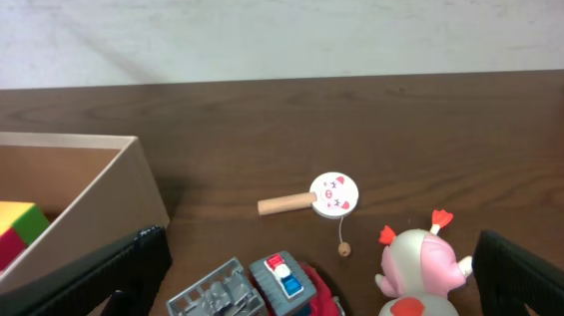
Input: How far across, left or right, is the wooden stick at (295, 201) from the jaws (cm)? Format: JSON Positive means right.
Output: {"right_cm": -2.2}
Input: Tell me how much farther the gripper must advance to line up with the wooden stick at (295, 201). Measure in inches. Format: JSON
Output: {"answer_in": 7.7}
